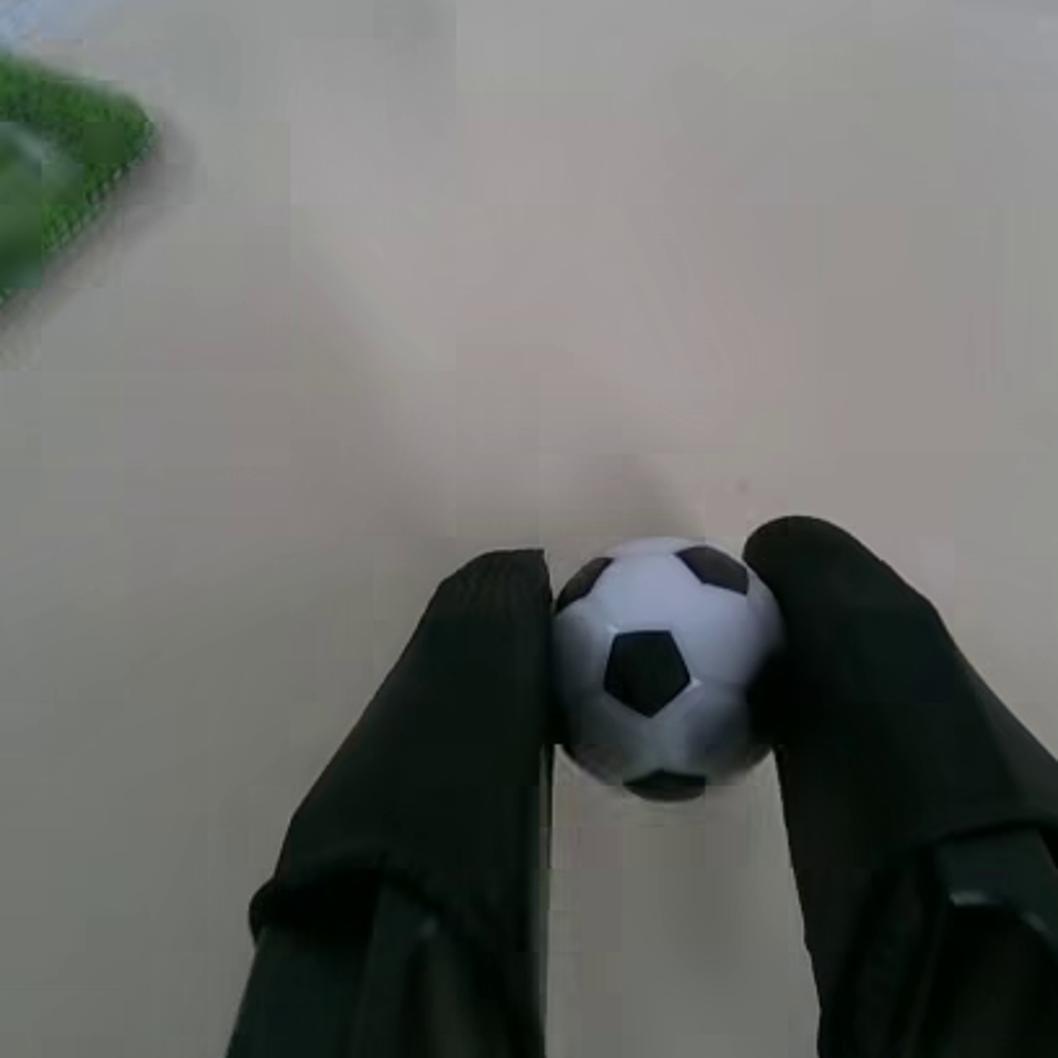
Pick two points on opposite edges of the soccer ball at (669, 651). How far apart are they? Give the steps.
True size ≈ 2.2 cm
Endpoints: (669, 540), (669, 799)
Size in pixels = 799 - 540 = 259 px
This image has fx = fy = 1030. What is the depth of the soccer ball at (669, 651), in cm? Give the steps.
Depth = focal length * true size / size in pixels = 1030 * 2.2 / 259 = 8.7 cm
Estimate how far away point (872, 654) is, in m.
0.073
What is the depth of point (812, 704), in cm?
7.5
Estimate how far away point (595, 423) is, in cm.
14.3
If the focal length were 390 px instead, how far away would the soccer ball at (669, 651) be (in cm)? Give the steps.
Depth = focal length * true size / size in pixels = 390 * 2.2 / 259 = 3.3 cm
